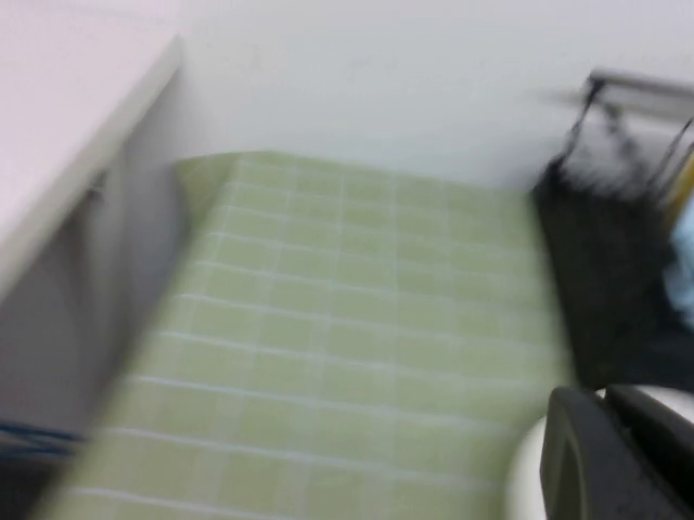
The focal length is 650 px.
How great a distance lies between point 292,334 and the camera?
49.9 cm

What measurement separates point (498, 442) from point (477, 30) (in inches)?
16.02

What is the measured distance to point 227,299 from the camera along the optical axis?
0.518m

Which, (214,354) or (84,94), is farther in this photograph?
(84,94)

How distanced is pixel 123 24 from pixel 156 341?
43.2 centimetres

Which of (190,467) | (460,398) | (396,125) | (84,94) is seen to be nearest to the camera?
(190,467)

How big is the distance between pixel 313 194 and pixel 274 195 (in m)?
0.040

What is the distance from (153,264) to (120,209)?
0.106 meters

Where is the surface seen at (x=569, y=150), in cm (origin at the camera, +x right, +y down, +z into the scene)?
(24.0, -12.6, 69.6)

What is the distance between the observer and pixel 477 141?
2.373 feet

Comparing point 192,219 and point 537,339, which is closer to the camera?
point 537,339

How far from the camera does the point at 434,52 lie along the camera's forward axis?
67.0cm

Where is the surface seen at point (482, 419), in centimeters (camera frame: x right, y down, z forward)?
(9.9, 10.8, 46.7)

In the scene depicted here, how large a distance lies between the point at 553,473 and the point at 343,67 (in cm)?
63.5

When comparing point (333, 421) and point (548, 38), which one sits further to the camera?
point (548, 38)

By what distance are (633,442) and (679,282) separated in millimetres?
492

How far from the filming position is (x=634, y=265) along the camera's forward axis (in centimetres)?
59.0

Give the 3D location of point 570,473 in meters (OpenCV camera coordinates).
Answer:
(0.033, 0.030, 0.095)

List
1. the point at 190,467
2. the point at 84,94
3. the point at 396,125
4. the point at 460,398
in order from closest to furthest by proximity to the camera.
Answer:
the point at 190,467, the point at 460,398, the point at 84,94, the point at 396,125

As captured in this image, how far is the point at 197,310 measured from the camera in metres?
0.503

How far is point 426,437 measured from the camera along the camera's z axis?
1.465 feet

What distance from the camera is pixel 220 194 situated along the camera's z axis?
0.641 m

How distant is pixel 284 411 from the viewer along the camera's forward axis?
1.448ft
